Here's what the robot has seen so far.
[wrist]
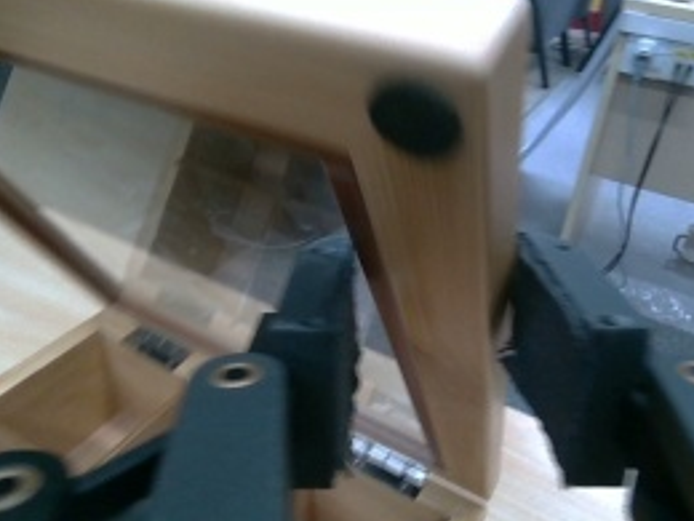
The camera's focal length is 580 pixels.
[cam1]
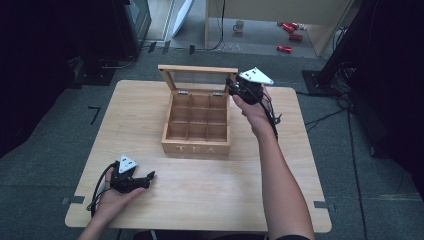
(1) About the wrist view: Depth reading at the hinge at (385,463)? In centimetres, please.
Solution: 25.5 centimetres.
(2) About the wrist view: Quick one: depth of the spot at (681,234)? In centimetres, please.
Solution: 175.0 centimetres.
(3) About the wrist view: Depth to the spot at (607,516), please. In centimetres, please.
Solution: 31.5 centimetres.
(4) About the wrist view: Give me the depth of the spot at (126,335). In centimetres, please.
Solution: 32.2 centimetres.
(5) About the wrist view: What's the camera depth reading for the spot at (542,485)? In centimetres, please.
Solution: 33.2 centimetres.
